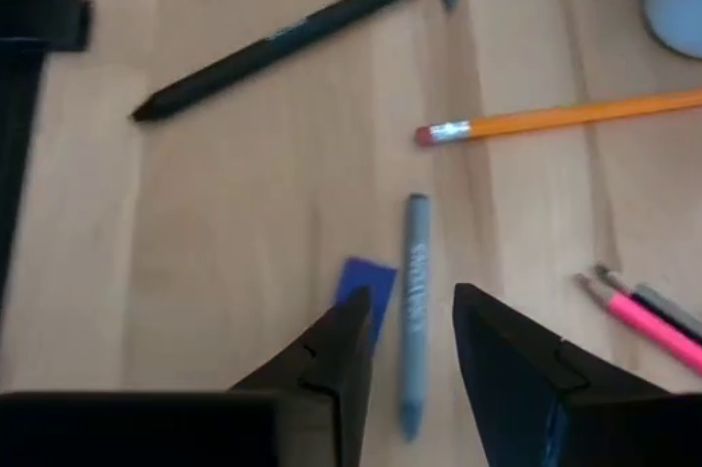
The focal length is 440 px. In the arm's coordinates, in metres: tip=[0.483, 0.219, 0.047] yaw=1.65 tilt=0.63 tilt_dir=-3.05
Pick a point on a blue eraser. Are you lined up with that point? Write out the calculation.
Blue eraser: pixel (363, 273)
Going straight down, the gripper lands at: (400, 317)
Gap right in the image ≈ -0.014 m
Gap up in the image ≈ 0.015 m
Image right, in the arm's axes = (cos(yaw), sin(yaw)) = (cos(1.65), sin(1.65)) = (-0.079, 0.997)
Image up, in the arm's axes = (-sin(yaw), cos(yaw)) = (-0.997, -0.079)
Move = gap right * image right + gap up * image up = -0.014 * (-0.079, 0.997) + 0.015 * (-0.997, -0.079) = (-0.014, -0.015) m
Target = tip + move = (0.483, 0.219) + (-0.014, -0.015) = (0.469, 0.204) m
Distance to move = sqrt((-0.014)^2 + (-0.015)^2) = 0.021 m
Lined up (within 0.02 m)? 0.021 >= 0.02, so no
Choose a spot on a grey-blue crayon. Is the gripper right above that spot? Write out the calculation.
Grey-blue crayon: pixel (416, 240)
Going straight down, the gripper lands at: (400, 317)
Gap right in the image ≈ 0.006 m
Gap up in the image ≈ 0.029 m
Image right, in the arm's axes = (cos(yaw), sin(yaw)) = (cos(1.65), sin(1.65)) = (-0.079, 0.997)
Image up, in the arm's axes = (-sin(yaw), cos(yaw)) = (-0.997, -0.079)
Move = gap right * image right + gap up * image up = 0.006 * (-0.079, 0.997) + 0.029 * (-0.997, -0.079) = (-0.029, 0.004) m
Target = tip + move = (0.483, 0.219) + (-0.029, 0.004) = (0.454, 0.223) m
Distance to move = sqrt((-0.029)^2 + 0.004^2) = 0.029 m
Lined up (within 0.02 m)? 0.029 >= 0.02, so no
